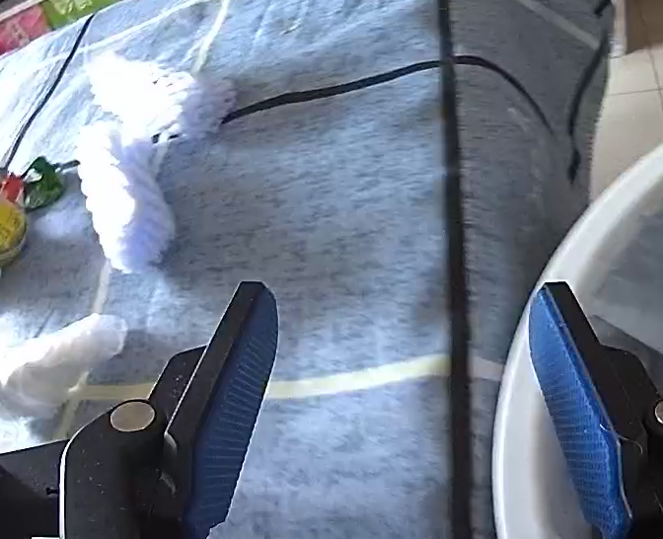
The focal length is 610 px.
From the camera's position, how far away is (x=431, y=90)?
0.256 metres

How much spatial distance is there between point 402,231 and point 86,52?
1.254 feet

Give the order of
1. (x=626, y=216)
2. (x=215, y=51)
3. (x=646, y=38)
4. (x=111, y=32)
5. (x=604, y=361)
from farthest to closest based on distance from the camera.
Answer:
(x=646, y=38)
(x=111, y=32)
(x=215, y=51)
(x=626, y=216)
(x=604, y=361)

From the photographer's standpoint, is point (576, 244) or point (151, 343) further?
point (151, 343)

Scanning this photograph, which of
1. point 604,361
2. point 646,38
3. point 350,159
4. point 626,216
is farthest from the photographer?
point 646,38

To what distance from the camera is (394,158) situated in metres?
0.237

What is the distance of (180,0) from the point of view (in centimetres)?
43.7

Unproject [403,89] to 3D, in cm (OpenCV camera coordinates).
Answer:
(3.2, -8.1, 26.4)

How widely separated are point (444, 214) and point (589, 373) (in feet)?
0.419

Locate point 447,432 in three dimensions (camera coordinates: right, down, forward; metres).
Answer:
(0.031, 0.047, 0.165)

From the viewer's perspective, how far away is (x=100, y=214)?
25.4 centimetres

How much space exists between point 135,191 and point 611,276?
0.626 ft

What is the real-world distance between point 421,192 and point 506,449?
0.101 metres

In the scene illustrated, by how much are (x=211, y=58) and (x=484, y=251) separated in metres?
0.240

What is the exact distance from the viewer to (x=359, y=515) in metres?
0.160

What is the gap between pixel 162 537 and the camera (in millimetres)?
72

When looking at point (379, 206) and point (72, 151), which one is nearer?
point (379, 206)

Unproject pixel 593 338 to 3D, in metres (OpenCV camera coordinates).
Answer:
(0.043, 0.013, 0.095)

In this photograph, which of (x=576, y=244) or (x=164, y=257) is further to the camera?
(x=164, y=257)

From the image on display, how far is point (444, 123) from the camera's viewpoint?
24.1cm

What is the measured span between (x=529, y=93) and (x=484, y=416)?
0.183 m

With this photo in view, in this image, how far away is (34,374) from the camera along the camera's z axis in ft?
0.733

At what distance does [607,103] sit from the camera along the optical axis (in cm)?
87.4
